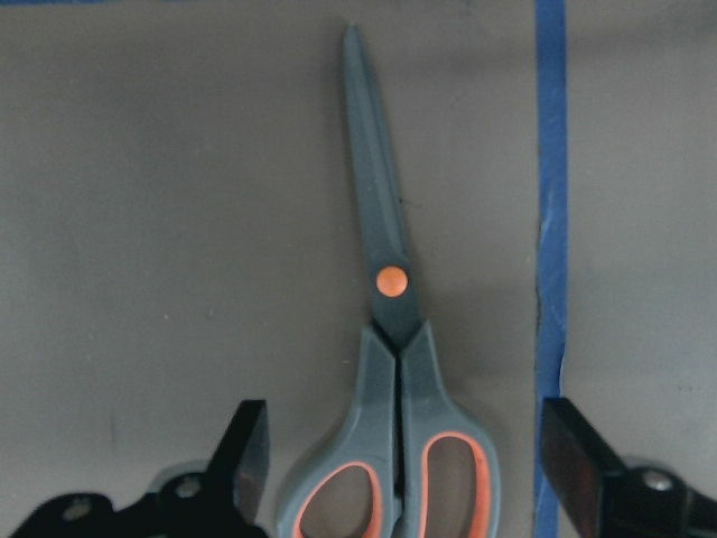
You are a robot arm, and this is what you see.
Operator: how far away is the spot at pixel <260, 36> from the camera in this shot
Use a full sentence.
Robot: The spot at pixel <260, 36> sits 6.6 inches from the camera.
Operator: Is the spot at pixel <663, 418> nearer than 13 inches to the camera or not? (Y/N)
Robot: Y
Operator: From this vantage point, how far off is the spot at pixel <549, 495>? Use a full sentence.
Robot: The spot at pixel <549, 495> is at a depth of 7.7 inches.
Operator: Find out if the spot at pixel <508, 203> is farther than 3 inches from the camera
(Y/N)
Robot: Y
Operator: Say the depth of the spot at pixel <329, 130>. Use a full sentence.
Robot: The z-distance from the camera to the spot at pixel <329, 130> is 6.8 inches.
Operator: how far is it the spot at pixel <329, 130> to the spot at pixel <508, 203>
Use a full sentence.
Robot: Going straight from the spot at pixel <329, 130> to the spot at pixel <508, 203> covers 2.6 inches.
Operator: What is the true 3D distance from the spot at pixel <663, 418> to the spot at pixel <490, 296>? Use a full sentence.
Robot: The actual distance between the spot at pixel <663, 418> and the spot at pixel <490, 296> is close to 3.2 inches.
